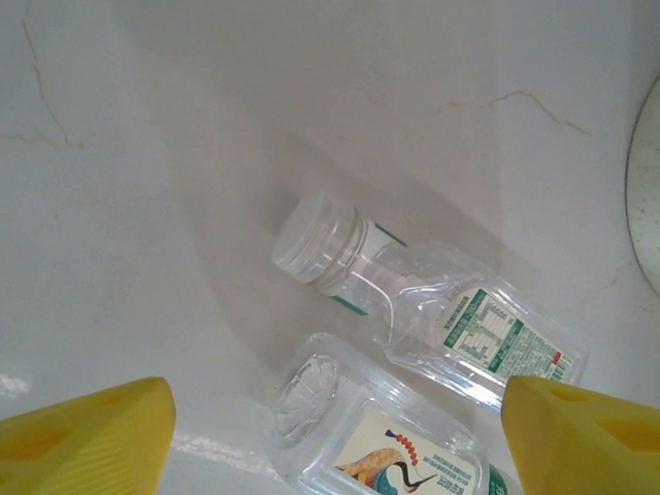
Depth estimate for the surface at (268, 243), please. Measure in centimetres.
approximately 19.7 centimetres
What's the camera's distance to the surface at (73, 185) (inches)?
approximately 6.5 inches
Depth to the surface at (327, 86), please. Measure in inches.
approximately 7.9 inches
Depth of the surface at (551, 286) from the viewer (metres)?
approximately 0.269 metres
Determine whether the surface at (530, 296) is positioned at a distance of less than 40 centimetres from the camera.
yes
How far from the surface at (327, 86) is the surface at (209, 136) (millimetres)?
approximately 64 millimetres
